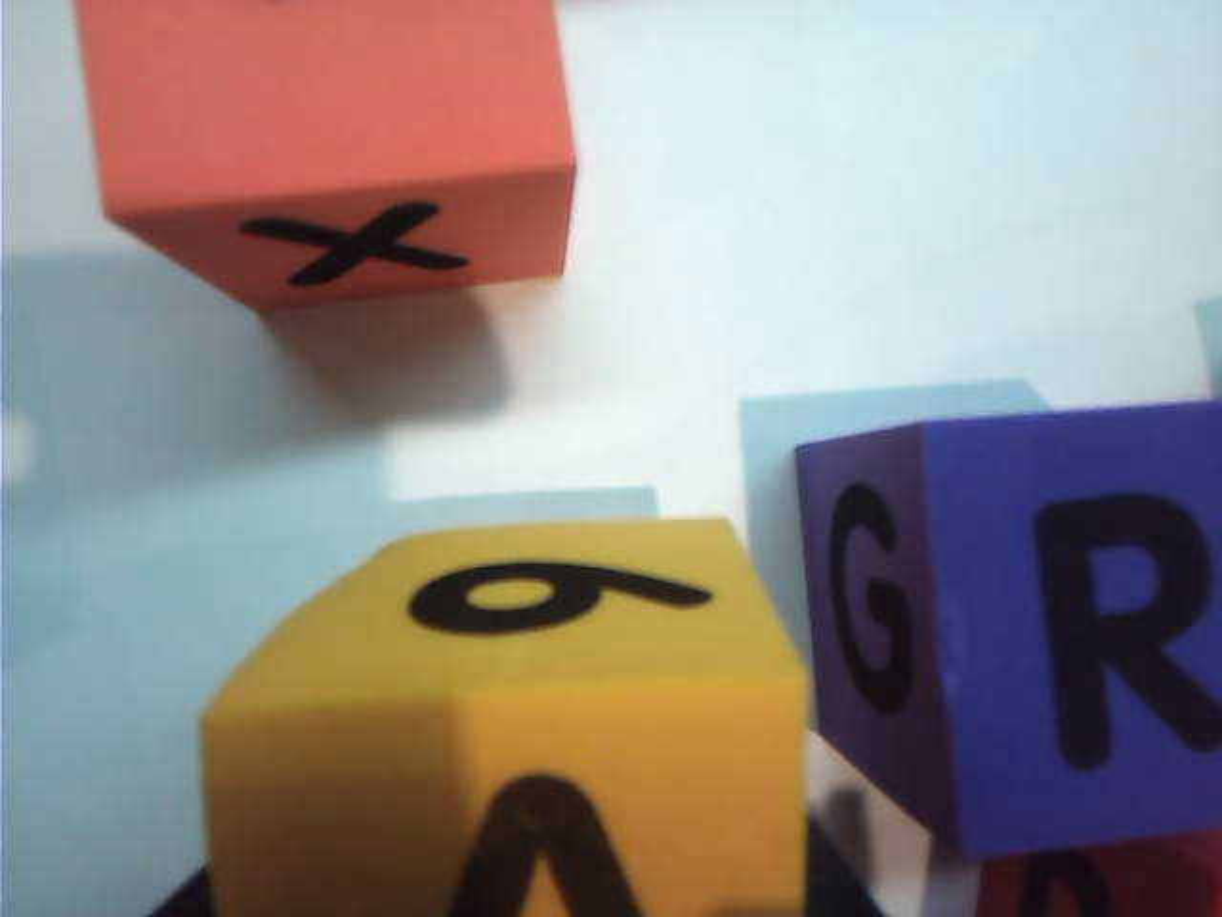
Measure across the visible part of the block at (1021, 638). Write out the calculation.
Actual size ≈ 4.9 cm
Endpoints: (1007, 417), (1036, 848)
Apparent size = √((1036 - 1007)² + (848 - 417)²) = 432 px
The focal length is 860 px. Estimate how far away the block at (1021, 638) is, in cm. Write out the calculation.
Distance = focal length · actual size / apparent size = 860 · 4.9 / 432 = 9.8 cm
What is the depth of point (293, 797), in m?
0.07
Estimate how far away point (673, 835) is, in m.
0.07
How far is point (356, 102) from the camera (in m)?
0.09
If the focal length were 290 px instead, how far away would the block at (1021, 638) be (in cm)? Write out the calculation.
Distance = focal length · actual size / apparent size = 290 · 4.9 / 432 = 3.3 cm
